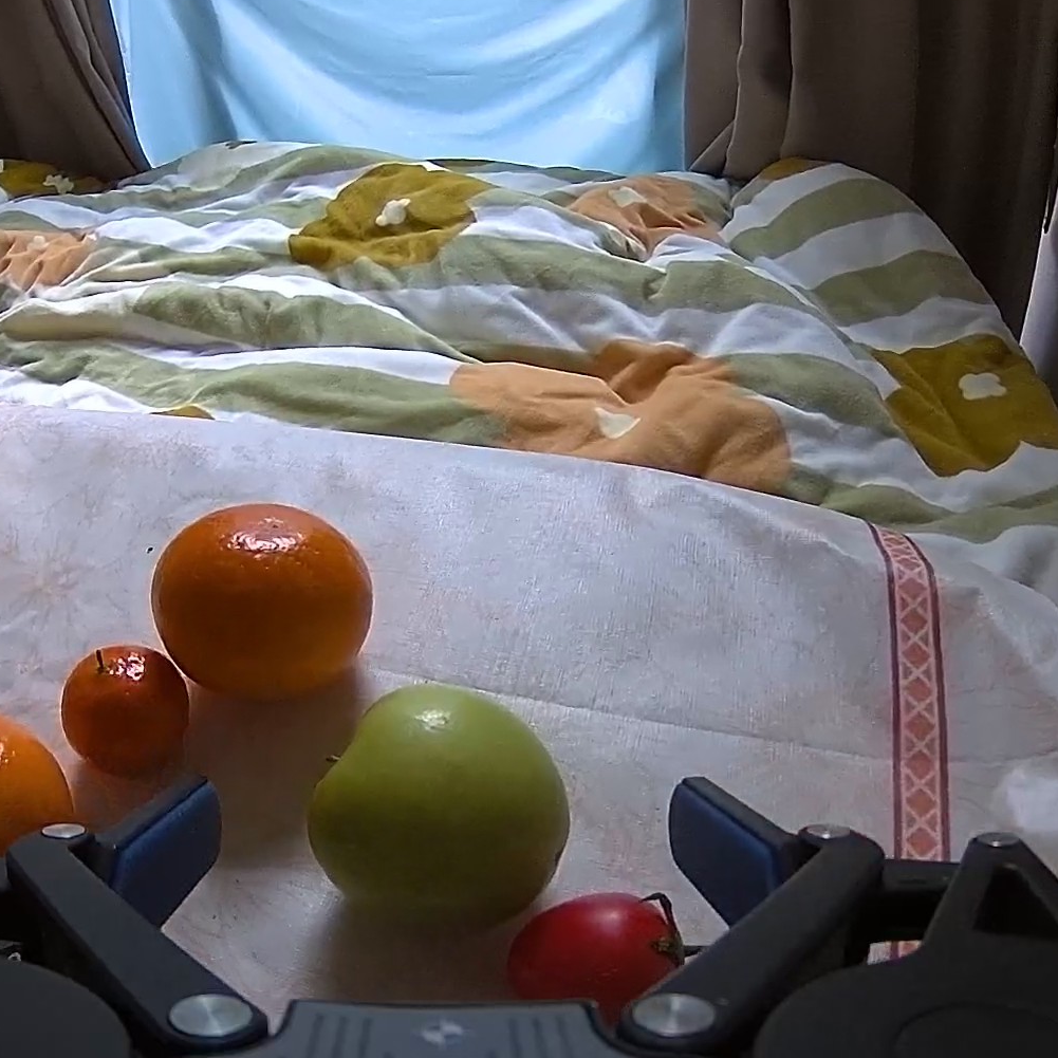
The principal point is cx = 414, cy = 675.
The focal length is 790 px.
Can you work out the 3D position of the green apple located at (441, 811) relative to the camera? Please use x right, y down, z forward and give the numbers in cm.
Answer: (0.1, 4.0, 14.8)
